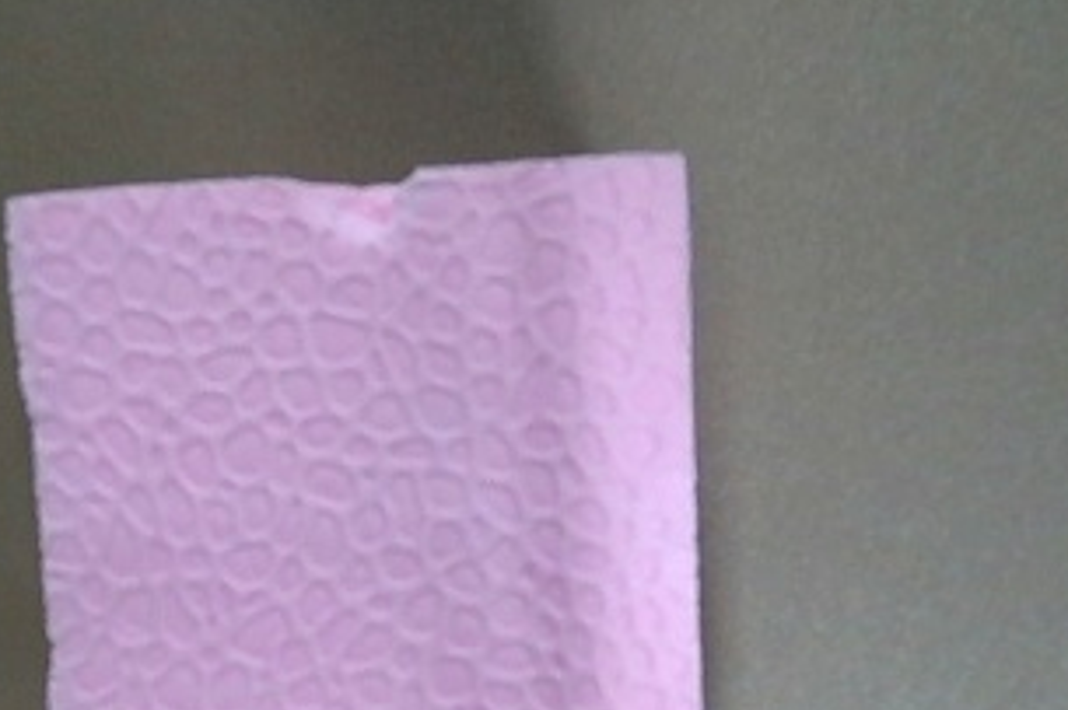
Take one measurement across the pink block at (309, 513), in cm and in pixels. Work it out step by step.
Actual size: about 5.7 cm
Endpoints: (44, 530), (691, 490)
Size in pixels = sqrt((691 - 44)^2 + (530 - 490)^2) = 648 px
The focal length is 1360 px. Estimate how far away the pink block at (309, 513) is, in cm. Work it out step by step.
Depth = focal length * actual size / size in pixels = 1360 * 5.7 / 648 = 12.0 cm
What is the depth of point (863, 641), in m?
0.177
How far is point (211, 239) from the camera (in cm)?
11.7
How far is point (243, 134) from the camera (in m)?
0.176
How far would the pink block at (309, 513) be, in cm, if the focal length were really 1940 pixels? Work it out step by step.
Depth = focal length * actual size / size in pixels = 1940 * 5.7 / 648 = 17.1 cm
